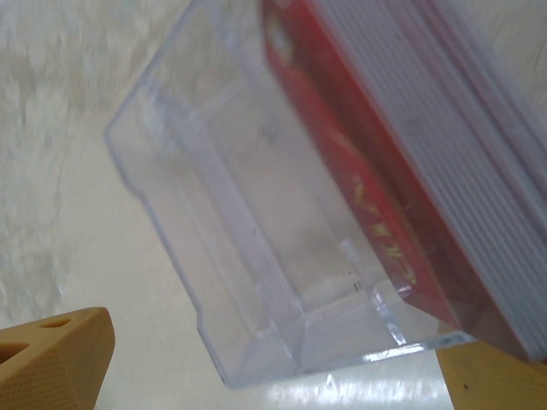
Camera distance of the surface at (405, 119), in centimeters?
6.4 centimeters.
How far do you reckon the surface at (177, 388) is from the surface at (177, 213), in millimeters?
It comes to 100 millimeters.
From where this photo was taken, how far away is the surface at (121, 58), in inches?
Estimated at 7.0 inches.
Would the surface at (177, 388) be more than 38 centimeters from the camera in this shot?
no
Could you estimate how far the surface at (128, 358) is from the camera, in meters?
The camera is 0.202 meters from the surface at (128, 358).
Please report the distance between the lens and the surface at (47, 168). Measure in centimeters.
Close to 21.4 centimeters.
